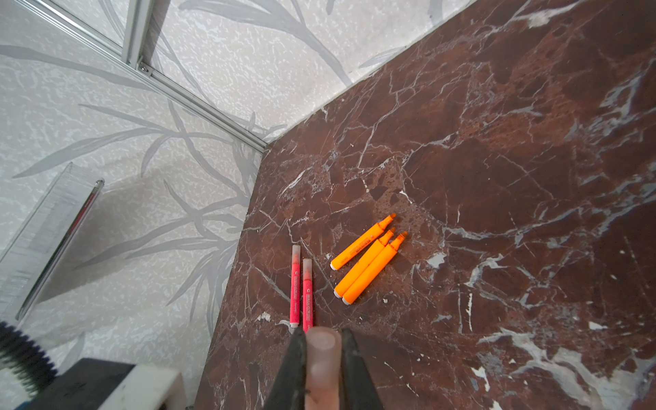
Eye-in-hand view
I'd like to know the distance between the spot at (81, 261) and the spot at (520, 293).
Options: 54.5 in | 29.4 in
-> 29.4 in
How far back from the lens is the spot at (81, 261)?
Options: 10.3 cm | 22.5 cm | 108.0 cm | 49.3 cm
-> 49.3 cm
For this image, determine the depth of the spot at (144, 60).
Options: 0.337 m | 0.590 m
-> 0.590 m
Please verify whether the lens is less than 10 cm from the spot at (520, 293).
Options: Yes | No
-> No
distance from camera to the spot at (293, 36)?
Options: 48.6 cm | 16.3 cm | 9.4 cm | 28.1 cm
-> 48.6 cm
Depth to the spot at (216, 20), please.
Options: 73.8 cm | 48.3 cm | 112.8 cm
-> 48.3 cm
